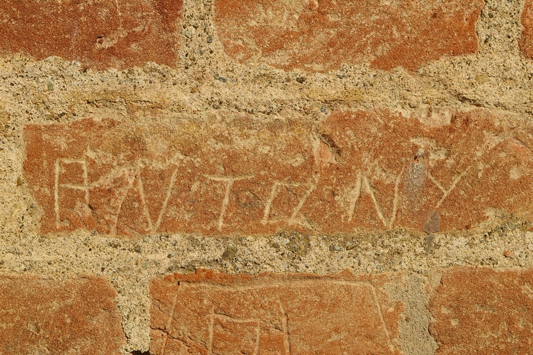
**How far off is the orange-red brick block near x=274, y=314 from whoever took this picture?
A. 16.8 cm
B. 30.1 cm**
B. 30.1 cm

